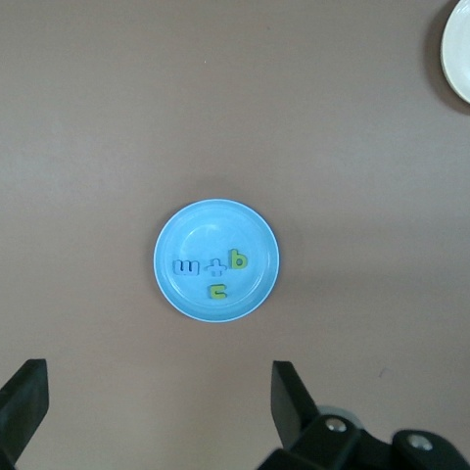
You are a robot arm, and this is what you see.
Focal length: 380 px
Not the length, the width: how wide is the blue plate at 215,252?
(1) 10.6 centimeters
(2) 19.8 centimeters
(2) 19.8 centimeters
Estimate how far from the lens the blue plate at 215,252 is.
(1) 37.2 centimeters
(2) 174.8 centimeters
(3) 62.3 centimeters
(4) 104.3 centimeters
(3) 62.3 centimeters
